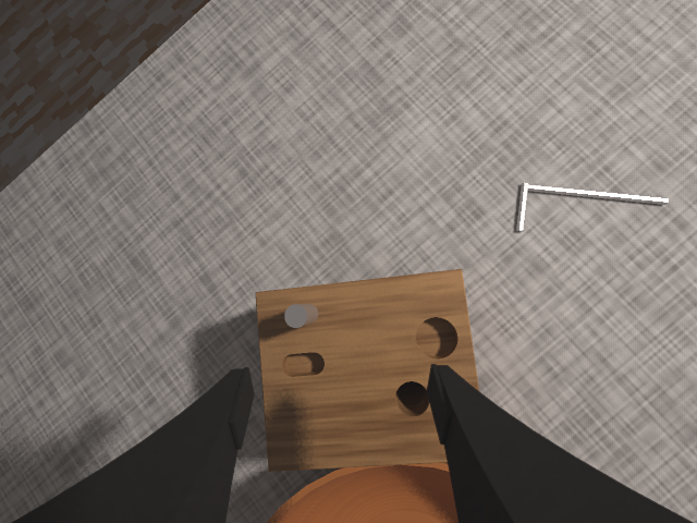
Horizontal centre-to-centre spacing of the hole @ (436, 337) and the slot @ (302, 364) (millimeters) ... 57
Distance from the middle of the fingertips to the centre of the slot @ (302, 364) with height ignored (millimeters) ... 26
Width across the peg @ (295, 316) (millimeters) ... 9
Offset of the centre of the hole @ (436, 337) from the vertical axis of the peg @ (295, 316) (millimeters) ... 54
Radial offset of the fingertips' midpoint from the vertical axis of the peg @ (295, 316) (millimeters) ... 27
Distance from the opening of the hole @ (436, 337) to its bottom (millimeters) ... 7
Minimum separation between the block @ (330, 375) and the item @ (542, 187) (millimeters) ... 54
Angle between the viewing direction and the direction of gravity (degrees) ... 9
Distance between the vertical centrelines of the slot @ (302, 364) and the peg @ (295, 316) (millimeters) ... 21
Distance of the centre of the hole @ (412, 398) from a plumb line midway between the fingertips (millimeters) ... 28
